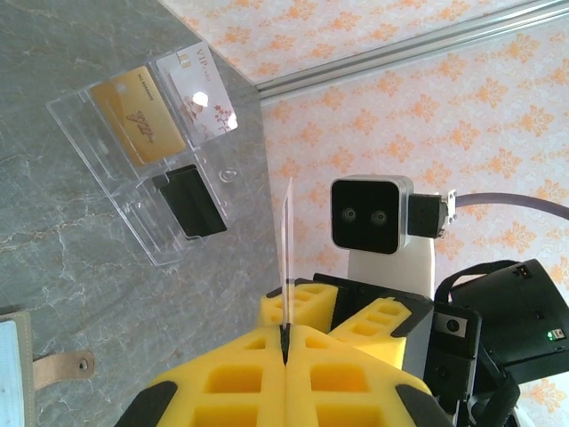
the black card near (188,200) estimated length: 8.6 centimetres
farther from lens, the orange-yellow card near (138,116) or the black card near (188,200): the black card
distance from the orange-yellow card near (138,116) to the white VIP card near (200,89): 7.0 centimetres
distance from camera to the white VIP card near (200,89): 36.4 centimetres
